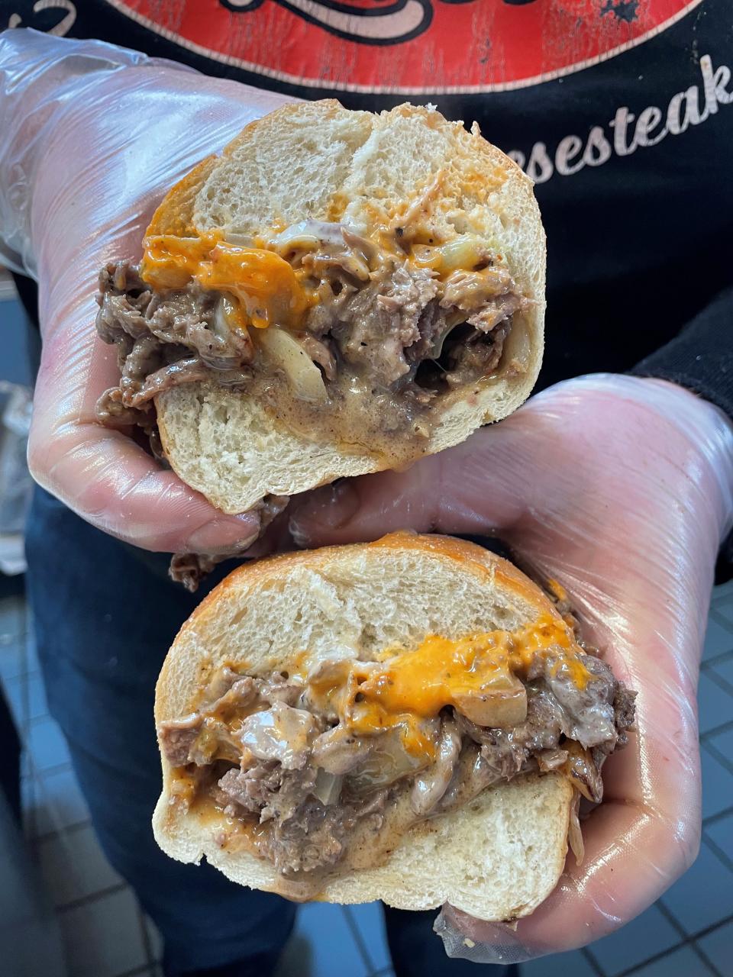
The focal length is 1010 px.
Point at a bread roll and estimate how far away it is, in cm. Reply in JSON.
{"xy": [366, 623], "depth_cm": 21.5}
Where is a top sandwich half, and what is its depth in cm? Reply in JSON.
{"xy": [328, 300], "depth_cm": 20.3}
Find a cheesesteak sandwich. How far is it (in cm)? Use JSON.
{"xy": [383, 728], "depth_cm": 20.1}
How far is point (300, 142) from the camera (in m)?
0.210
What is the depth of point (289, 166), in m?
0.210
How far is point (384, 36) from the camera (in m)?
0.261
